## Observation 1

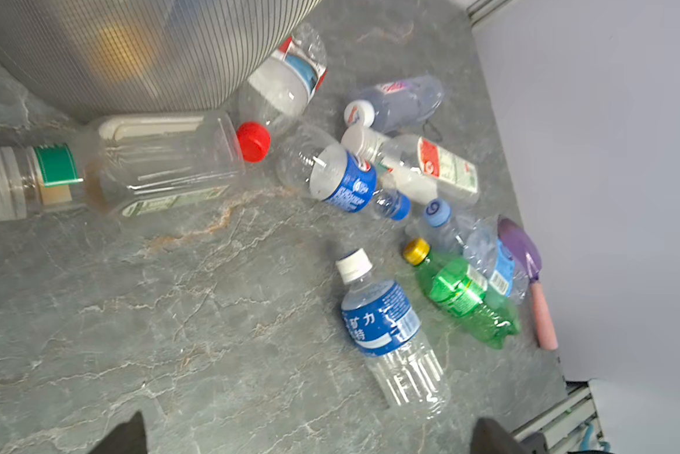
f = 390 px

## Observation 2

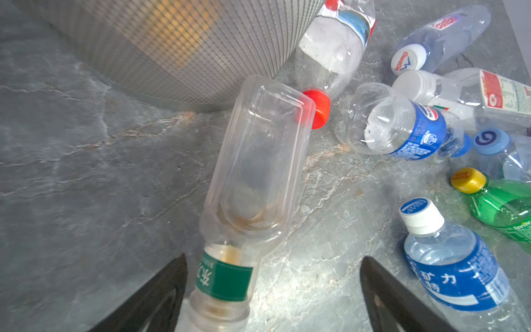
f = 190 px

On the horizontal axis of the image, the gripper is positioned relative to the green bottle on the left.
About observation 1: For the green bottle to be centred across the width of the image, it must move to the left.
